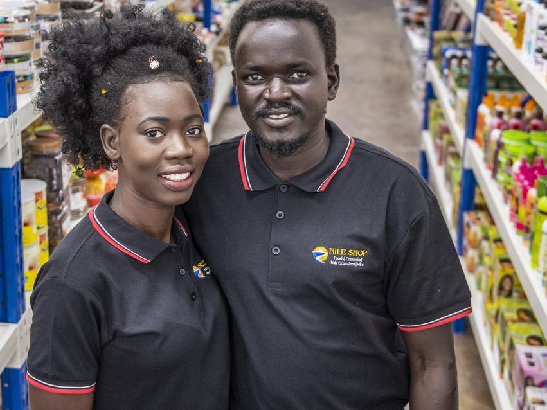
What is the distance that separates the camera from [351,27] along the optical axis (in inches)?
444

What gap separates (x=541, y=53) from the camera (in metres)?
3.02

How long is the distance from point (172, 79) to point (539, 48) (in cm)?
180

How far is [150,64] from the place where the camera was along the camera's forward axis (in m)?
1.66

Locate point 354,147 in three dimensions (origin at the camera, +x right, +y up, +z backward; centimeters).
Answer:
(17, 12, -179)

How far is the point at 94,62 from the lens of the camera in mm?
1696

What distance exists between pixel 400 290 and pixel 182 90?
22.7 inches

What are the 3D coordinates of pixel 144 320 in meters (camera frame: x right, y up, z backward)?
(-0.24, -0.21, -1.59)

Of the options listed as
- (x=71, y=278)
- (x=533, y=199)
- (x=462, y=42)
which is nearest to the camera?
(x=71, y=278)

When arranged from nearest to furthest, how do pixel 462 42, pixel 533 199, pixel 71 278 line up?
pixel 71 278 < pixel 533 199 < pixel 462 42

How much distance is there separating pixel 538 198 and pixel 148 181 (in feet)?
5.49

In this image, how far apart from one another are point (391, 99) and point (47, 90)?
21.8 ft

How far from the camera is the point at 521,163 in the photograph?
10.8ft

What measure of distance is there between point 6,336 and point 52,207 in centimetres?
60

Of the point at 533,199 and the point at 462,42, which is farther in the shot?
the point at 462,42

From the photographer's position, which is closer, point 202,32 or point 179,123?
point 179,123

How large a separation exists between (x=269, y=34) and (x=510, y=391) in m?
1.97

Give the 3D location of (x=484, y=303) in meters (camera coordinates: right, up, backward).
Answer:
(0.91, -0.43, -3.79)

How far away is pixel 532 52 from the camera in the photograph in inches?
125

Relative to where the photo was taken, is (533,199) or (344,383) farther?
(533,199)

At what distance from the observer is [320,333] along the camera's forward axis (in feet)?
5.61

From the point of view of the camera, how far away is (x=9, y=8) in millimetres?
2644

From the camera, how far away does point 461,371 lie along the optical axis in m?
3.96
